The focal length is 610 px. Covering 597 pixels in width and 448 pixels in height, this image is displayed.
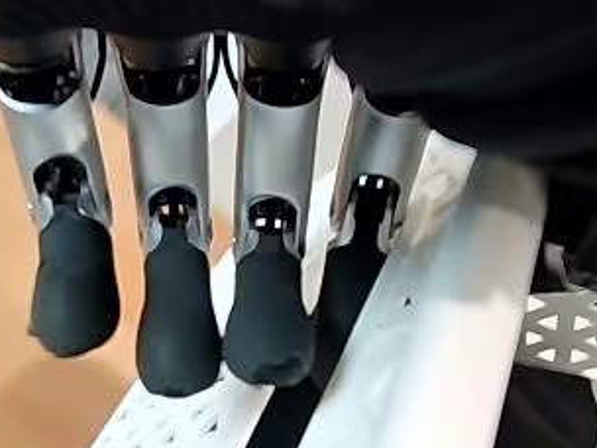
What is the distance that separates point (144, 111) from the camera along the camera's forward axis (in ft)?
0.357

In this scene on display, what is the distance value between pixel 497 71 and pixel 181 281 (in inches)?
2.63

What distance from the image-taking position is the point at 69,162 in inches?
4.33

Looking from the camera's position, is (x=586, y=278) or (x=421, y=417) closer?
(x=421, y=417)

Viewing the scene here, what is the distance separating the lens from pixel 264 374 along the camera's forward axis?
0.327ft

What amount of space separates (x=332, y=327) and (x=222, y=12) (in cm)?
7.0

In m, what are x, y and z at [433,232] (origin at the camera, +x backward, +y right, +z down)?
(-0.111, 0.023, 0.002)

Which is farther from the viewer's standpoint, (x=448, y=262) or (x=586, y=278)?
(x=586, y=278)

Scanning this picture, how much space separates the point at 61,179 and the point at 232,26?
5.1cm

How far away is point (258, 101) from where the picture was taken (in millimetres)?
105

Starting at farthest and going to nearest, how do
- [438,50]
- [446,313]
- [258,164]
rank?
[258,164], [446,313], [438,50]

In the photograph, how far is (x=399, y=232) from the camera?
0.412ft

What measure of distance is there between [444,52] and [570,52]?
0.47 inches

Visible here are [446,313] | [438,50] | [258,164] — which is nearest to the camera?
[438,50]

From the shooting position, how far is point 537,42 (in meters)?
0.066

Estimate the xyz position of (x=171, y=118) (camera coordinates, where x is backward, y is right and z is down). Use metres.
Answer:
(-0.111, -0.023, -0.018)

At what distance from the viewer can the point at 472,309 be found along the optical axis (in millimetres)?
92

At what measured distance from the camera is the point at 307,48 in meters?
0.089

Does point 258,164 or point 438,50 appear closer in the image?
point 438,50

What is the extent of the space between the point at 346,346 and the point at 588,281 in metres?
0.053

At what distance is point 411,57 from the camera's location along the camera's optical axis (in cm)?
7.2

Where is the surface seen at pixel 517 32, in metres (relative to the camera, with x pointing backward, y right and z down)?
(-0.065, 0.021, -0.018)

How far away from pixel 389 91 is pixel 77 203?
6.0cm
